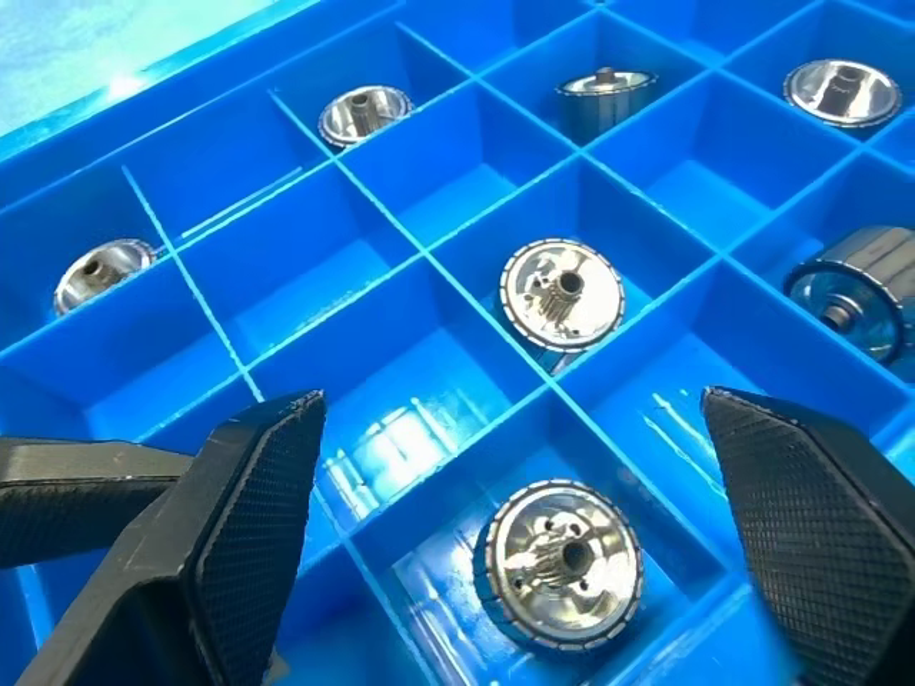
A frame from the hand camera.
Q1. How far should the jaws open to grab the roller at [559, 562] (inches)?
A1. 1.4

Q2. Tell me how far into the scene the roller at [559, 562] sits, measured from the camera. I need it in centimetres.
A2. 11.7

